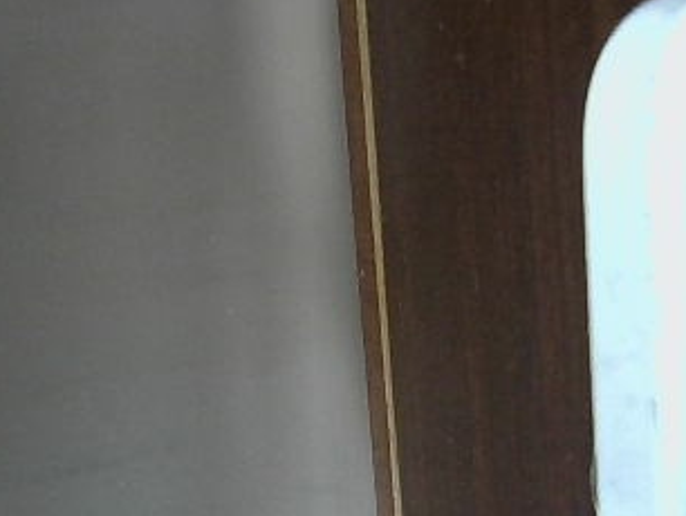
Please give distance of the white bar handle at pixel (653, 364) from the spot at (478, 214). ~4.1 in
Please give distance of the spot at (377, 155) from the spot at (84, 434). ~4.0 in
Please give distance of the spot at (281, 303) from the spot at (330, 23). ~3.0 in
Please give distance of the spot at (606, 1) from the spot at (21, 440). ~6.6 in
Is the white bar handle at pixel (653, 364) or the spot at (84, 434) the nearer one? the white bar handle at pixel (653, 364)
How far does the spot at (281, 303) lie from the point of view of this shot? ~10.8 in
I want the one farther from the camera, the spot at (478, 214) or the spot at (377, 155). the spot at (377, 155)
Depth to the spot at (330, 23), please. ~10.8 in
